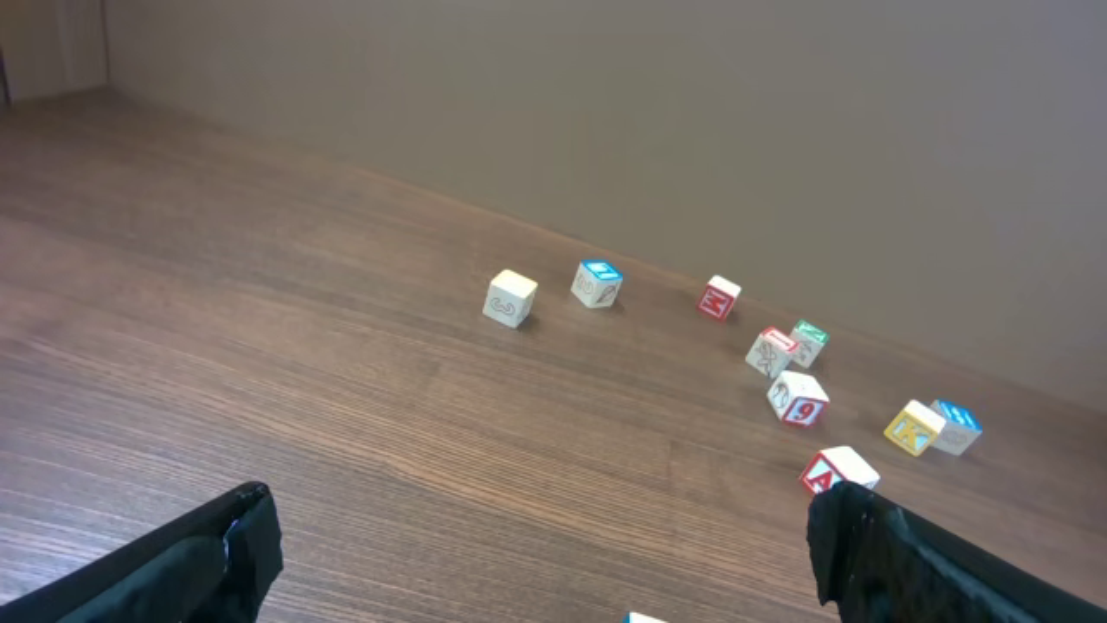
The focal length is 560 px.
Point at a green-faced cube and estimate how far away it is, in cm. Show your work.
Pixel: (808, 336)
Opposite edges: (793, 360), (816, 326)
Size in pixels = √((816 − 793)² + (360 − 326)²) = 41 px
True size ≈ 3.9 cm
Distance = focal length × true size ÷ size in pixels = 560 × 3.9 ÷ 41 = 53.3 cm
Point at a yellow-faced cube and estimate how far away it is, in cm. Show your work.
Pixel: (912, 431)
Opposite edges: (901, 446), (929, 408)
Size in pixels = √((929 − 901)² + (446 − 408)²) = 47 px
True size ≈ 3.8 cm
Distance = focal length × true size ÷ size in pixels = 560 × 3.8 ÷ 47 = 45.3 cm
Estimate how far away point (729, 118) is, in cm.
54.4
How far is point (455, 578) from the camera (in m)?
0.255
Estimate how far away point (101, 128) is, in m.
0.521
